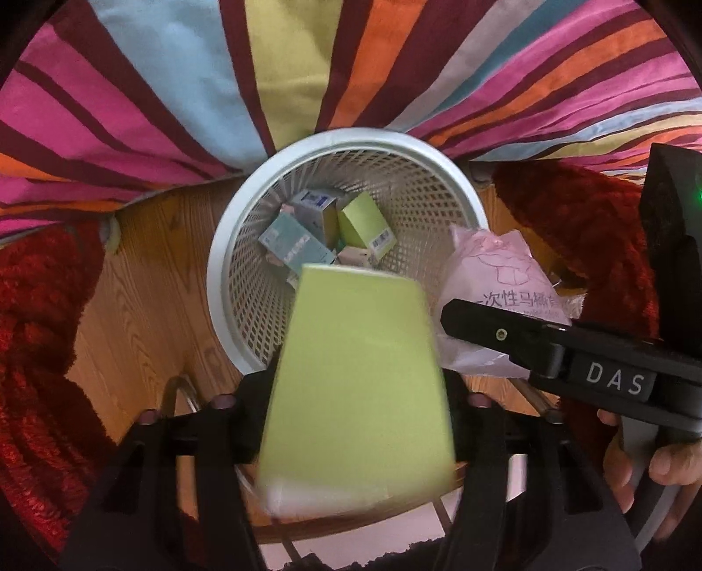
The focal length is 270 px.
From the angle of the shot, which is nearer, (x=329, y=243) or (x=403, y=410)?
(x=403, y=410)

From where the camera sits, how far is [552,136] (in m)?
0.154

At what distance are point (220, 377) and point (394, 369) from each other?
0.458 meters

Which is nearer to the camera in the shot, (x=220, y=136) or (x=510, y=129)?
(x=220, y=136)

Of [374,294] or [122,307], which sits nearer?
[374,294]

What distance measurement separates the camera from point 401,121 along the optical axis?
0.151 m

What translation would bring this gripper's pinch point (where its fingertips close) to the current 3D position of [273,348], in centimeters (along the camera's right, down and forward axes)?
(-7.5, 2.5, 12.0)

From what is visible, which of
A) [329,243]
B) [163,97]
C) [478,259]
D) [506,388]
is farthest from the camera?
[506,388]

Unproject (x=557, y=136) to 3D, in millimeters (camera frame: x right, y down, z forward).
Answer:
(175, -127, 152)

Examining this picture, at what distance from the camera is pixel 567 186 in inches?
8.55

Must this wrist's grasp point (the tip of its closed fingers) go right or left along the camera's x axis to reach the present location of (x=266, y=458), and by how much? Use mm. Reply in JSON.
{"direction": "left", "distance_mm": 20}

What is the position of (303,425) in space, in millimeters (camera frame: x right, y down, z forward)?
(-12, 36, 62)

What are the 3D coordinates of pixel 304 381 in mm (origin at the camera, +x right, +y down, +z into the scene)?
(-13, 27, 74)

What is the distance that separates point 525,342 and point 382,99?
5.12 inches

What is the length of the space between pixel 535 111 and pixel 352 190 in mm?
253

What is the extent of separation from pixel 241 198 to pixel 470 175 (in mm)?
421

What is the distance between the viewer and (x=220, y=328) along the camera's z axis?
183 mm

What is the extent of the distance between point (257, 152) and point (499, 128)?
0.589 feet

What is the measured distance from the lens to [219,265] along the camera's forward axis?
0.168 meters

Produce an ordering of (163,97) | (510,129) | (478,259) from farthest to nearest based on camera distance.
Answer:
(510,129) → (478,259) → (163,97)

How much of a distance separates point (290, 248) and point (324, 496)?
0.904 feet

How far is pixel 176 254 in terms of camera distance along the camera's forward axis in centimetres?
36.0

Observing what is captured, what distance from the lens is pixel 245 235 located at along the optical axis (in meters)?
0.206

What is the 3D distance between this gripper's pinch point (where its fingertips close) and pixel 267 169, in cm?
12.6

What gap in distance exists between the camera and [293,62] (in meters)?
0.073

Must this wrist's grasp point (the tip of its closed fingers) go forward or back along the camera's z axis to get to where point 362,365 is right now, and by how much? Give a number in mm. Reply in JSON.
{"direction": "back", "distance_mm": 51}

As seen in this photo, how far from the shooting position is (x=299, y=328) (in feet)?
0.293
